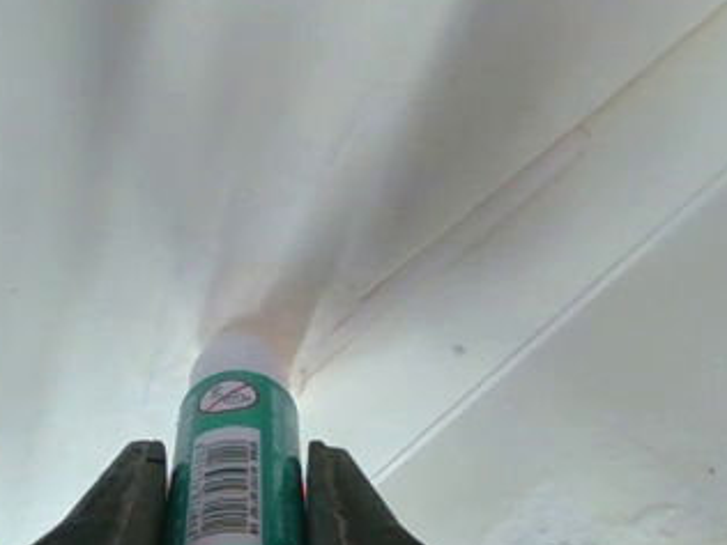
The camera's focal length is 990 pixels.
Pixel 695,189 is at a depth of 15.1 cm.
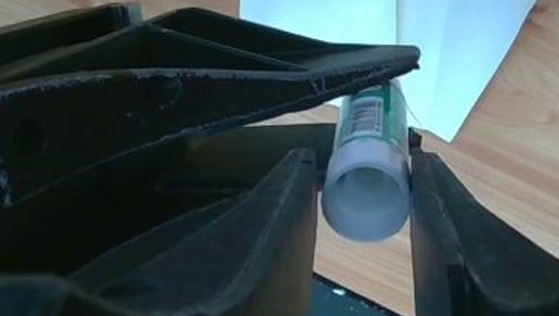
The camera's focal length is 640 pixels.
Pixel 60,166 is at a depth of 13.8 cm.
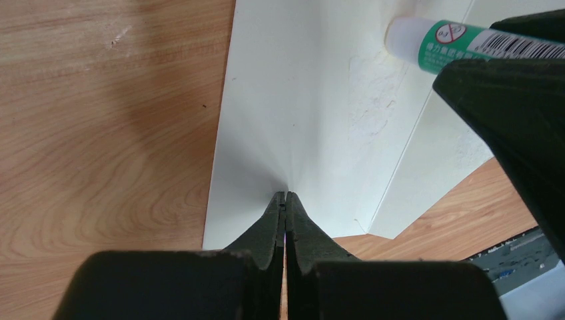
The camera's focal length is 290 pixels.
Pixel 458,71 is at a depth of 9.2 cm.
